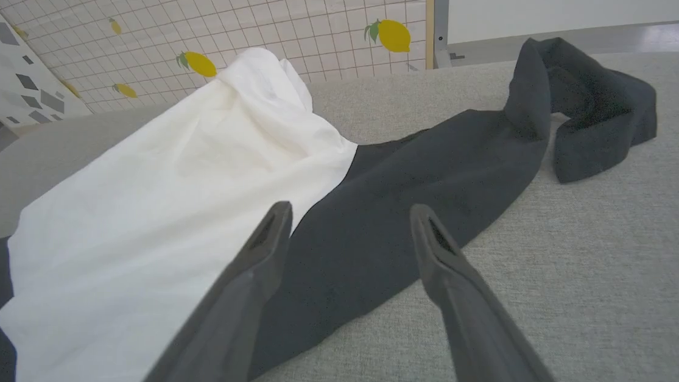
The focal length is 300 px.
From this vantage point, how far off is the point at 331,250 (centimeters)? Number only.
20.3
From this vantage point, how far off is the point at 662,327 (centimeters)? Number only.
14.7
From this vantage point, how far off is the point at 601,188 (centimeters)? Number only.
20.2
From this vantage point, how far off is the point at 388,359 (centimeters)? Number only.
15.6
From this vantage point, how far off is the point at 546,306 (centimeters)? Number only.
16.7
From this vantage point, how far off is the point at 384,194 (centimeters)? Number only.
22.3
